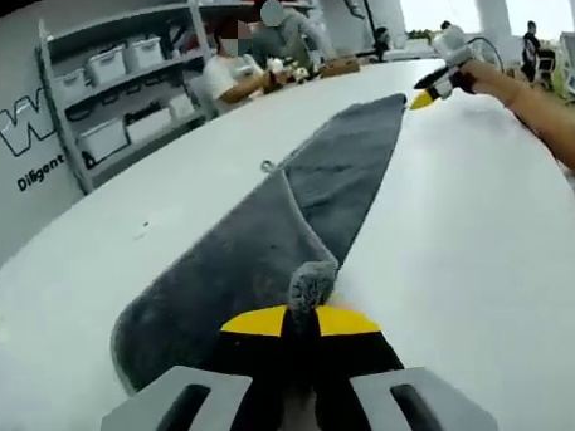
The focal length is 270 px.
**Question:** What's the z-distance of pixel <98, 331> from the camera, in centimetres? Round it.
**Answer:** 22

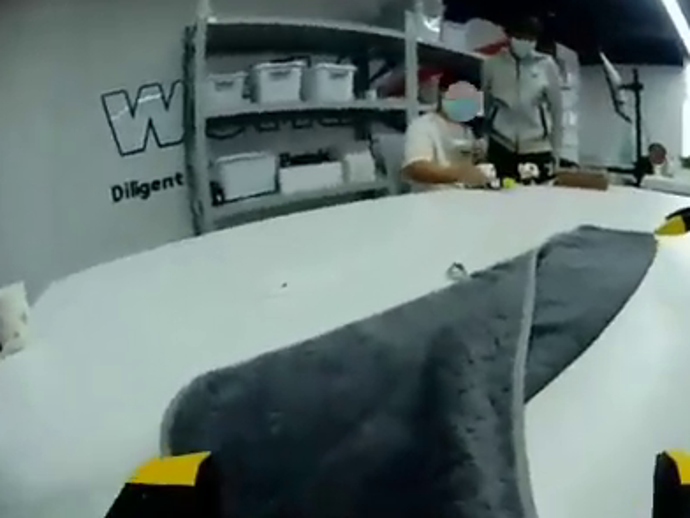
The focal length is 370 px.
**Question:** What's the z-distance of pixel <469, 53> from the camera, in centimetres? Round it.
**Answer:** 276

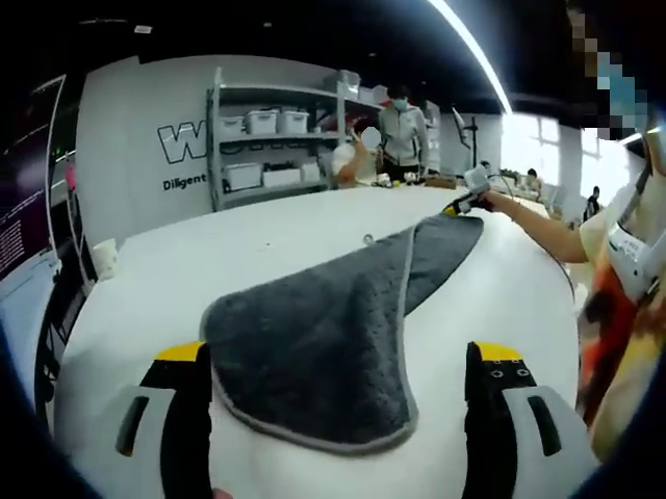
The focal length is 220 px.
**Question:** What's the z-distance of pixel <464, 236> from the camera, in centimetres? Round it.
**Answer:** 48

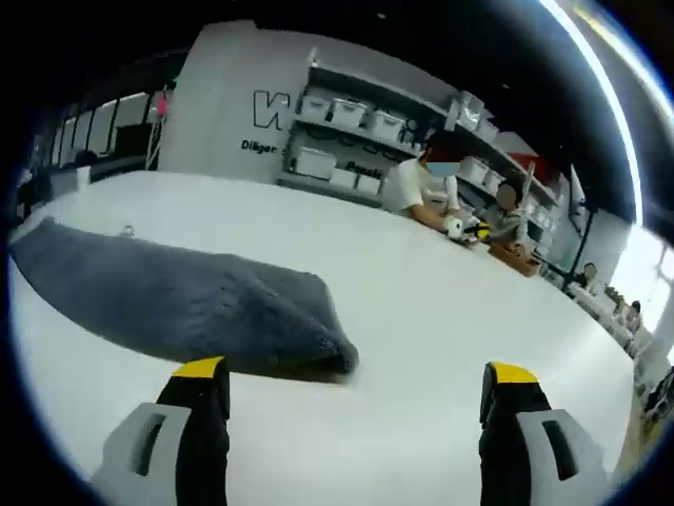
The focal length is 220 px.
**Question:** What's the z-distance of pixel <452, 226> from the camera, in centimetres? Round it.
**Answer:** 89

